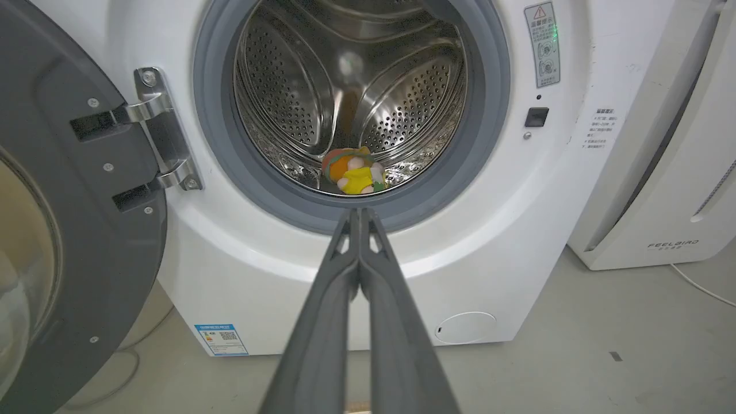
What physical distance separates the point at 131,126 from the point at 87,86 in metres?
0.046

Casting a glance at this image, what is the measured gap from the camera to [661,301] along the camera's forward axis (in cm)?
64.9

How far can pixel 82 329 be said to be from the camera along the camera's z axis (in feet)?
0.934

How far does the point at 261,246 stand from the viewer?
41.5cm

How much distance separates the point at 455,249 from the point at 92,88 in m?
0.444

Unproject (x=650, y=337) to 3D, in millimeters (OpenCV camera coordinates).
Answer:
(632, 303, 580)

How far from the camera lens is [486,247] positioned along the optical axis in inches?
15.88

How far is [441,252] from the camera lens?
0.427 m

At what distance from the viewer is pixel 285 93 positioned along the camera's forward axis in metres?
0.531

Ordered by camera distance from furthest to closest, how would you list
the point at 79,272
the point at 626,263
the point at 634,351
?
the point at 626,263 → the point at 634,351 → the point at 79,272

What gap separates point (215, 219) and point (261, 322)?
216 millimetres

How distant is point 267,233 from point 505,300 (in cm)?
41.0

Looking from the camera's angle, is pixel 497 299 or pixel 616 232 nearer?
pixel 497 299

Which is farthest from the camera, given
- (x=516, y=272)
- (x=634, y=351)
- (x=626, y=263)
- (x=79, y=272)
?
(x=626, y=263)

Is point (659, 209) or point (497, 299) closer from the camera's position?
point (497, 299)

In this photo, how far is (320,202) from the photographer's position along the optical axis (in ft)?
1.481

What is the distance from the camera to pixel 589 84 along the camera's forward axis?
11.04 inches

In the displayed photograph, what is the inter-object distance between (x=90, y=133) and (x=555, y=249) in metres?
0.574

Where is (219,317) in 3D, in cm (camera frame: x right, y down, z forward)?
(-24.6, 20.0, 47.6)

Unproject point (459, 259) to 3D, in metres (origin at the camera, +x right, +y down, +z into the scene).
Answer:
(0.140, 0.087, 0.414)

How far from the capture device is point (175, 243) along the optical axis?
14.95 inches

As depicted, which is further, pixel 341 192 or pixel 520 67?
pixel 341 192

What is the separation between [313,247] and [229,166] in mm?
163
